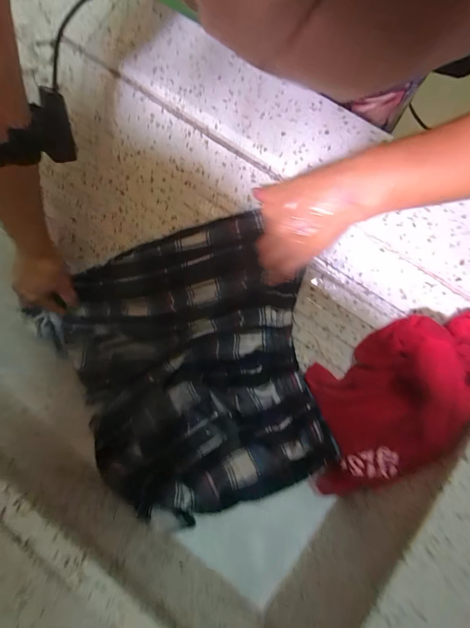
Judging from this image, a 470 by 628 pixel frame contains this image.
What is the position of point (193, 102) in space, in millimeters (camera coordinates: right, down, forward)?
(-50, -257, 364)

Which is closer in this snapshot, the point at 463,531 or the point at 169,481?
the point at 463,531

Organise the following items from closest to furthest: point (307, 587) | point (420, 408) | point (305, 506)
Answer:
point (420, 408)
point (307, 587)
point (305, 506)

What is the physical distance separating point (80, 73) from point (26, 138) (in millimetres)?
168

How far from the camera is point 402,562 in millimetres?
272

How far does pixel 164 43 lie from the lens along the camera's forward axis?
14.92 inches

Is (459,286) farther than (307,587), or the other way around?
(307,587)

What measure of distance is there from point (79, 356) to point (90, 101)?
1.213 feet

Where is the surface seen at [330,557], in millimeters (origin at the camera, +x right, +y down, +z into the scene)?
(118, 300, 371)

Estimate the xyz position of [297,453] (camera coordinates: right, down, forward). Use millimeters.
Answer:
(86, 192, 415)

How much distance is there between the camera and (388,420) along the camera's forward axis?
0.342 metres

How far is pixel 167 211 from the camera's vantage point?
41.9 cm

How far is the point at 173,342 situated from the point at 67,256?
8.94 inches

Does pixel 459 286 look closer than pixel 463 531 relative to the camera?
No

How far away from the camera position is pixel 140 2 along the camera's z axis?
390 mm

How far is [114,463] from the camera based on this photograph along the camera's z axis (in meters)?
0.438

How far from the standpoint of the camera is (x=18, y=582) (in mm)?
249

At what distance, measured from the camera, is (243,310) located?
41.4 cm

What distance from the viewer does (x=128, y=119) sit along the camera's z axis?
0.400m

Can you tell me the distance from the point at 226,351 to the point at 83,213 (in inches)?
11.94

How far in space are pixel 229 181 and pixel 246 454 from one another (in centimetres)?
38.1

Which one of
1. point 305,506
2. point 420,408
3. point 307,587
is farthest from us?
point 305,506

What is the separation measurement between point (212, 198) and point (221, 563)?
48.7 cm
